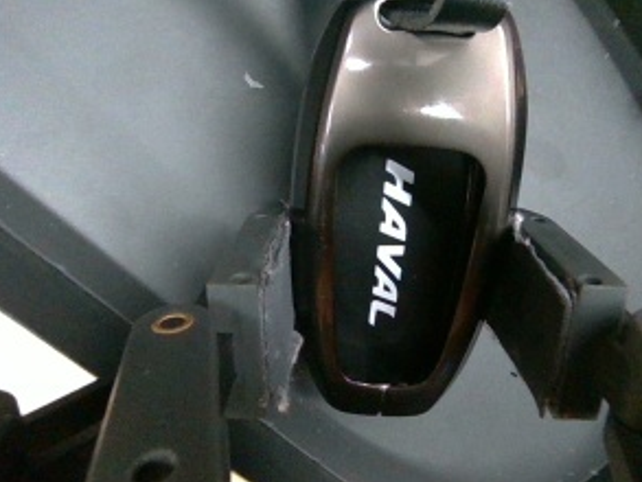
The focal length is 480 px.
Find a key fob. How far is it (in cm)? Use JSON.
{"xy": [410, 130], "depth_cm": 7.1}
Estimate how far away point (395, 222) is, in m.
0.081
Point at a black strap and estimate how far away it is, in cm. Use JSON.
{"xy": [465, 9], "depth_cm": 6.4}
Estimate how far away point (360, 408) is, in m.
0.096
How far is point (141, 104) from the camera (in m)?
0.101
